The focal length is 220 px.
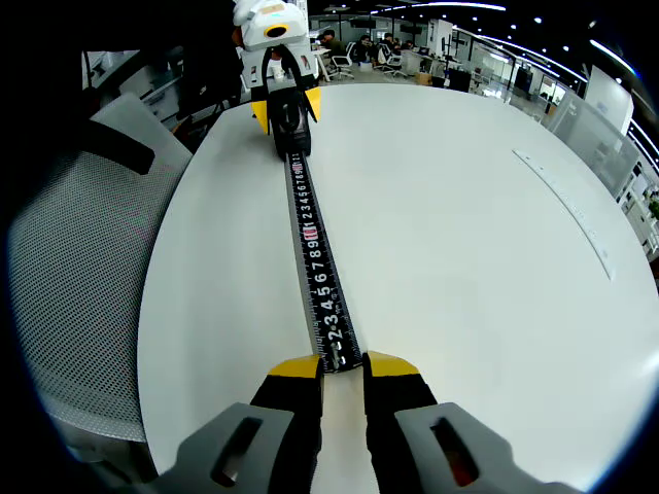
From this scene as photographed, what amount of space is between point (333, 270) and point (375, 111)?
35.0 cm

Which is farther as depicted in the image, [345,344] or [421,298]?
[421,298]

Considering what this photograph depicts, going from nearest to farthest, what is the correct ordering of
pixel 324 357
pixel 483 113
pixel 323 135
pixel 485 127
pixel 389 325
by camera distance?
pixel 324 357 → pixel 389 325 → pixel 323 135 → pixel 485 127 → pixel 483 113

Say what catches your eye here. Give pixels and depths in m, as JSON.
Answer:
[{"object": "blade", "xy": [314, 257], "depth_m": 0.159}]

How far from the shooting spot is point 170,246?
0.188 m

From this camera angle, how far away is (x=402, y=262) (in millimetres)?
164

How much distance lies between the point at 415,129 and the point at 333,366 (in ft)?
1.162

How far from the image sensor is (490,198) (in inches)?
8.10

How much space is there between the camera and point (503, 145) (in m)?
0.295

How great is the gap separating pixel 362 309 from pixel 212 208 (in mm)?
194

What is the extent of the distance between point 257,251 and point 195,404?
0.138m

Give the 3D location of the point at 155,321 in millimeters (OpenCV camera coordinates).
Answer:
(-165, 62, 139)

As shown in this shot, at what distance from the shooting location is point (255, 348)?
0.431 feet

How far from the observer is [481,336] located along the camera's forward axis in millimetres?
126

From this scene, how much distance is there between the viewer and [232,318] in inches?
5.66

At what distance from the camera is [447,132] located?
0.303 meters

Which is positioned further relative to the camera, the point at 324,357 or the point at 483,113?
the point at 483,113

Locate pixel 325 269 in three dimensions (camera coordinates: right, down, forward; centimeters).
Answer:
(-0.9, 1.1, 15.3)
